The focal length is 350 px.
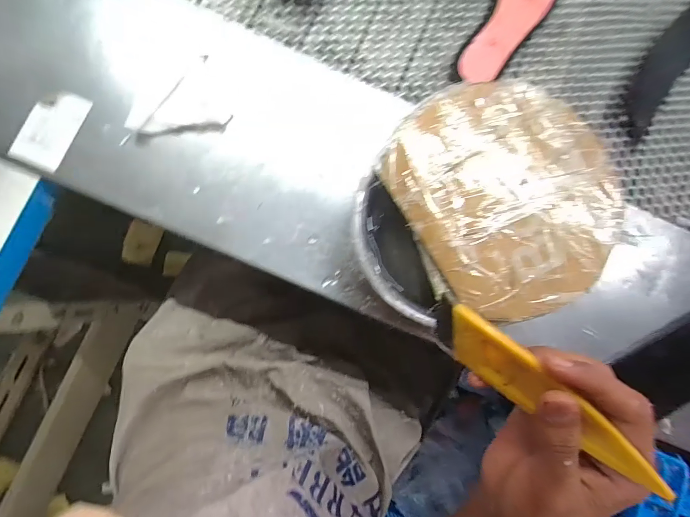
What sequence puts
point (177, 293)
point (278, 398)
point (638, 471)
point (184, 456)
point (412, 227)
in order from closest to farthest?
1. point (638, 471)
2. point (412, 227)
3. point (184, 456)
4. point (278, 398)
5. point (177, 293)

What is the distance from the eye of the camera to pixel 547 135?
0.330 metres

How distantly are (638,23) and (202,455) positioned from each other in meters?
0.742

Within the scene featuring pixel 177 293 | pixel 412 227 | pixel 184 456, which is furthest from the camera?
pixel 177 293

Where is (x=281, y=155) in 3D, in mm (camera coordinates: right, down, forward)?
(-71, -116, 388)

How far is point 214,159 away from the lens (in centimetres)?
37.7

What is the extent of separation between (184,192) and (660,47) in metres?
0.619

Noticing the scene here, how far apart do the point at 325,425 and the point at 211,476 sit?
14.2 centimetres

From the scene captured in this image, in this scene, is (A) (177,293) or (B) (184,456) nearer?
(B) (184,456)

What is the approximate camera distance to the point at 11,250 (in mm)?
366

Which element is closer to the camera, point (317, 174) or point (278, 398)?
point (317, 174)

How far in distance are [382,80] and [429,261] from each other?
0.253 metres

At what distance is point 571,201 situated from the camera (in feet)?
1.101

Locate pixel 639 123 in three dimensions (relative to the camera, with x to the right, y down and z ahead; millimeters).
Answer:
(372, -171, 438)

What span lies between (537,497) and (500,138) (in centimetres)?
28.7

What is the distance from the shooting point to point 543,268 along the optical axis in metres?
0.315

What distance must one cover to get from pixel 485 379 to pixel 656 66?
500mm

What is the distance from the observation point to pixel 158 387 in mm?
401

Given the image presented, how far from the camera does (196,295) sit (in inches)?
19.22

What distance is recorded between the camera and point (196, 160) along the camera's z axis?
1.226ft

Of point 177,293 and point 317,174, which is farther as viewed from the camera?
point 177,293

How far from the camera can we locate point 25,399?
100.7cm

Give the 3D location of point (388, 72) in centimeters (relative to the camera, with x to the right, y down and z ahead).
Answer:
(5.4, -23.2, 43.2)
